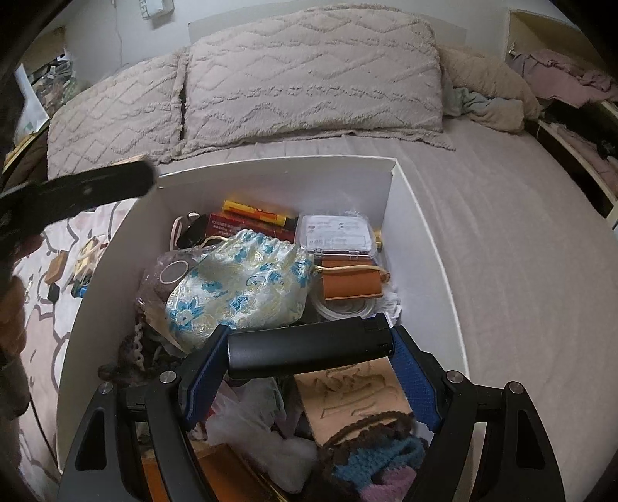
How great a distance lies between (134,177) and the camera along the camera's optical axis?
89 millimetres

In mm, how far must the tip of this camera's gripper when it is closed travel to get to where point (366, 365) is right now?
56

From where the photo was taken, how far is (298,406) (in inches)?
5.42

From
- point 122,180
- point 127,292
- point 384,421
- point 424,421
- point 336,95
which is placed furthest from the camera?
point 336,95

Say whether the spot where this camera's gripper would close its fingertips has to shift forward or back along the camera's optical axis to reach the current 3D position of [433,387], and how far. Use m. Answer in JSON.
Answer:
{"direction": "back", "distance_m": 0.062}

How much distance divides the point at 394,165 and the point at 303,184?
0.090 m

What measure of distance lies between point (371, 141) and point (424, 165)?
0.428ft

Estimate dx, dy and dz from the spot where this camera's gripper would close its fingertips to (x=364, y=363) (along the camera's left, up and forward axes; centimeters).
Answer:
(-3.6, -3.3, 2.6)

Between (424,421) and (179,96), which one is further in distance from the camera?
(179,96)

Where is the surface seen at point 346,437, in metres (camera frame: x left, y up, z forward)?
(-0.020, -0.099, 0.110)

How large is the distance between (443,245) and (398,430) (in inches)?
9.86

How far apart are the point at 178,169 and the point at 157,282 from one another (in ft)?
1.308

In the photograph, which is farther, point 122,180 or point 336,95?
point 336,95

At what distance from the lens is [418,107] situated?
1.389ft

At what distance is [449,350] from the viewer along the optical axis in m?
0.109

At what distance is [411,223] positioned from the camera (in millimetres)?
172

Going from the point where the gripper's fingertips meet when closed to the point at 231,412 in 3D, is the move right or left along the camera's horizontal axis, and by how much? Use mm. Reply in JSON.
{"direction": "left", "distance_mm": 49}

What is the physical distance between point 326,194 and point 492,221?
0.290 metres

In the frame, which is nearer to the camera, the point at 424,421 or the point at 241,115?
the point at 424,421

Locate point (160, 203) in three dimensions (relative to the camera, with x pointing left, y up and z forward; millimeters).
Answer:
(173, 71, 228)

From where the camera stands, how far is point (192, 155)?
47.4cm

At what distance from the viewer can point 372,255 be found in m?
0.204

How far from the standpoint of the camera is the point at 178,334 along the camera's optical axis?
0.130m

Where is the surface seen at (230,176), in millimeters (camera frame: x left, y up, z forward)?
(82, 90, 218)

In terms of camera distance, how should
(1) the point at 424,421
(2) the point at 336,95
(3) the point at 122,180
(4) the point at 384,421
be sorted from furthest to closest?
(2) the point at 336,95 > (4) the point at 384,421 > (3) the point at 122,180 > (1) the point at 424,421

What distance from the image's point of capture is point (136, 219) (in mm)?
190

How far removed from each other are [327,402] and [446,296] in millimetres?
98
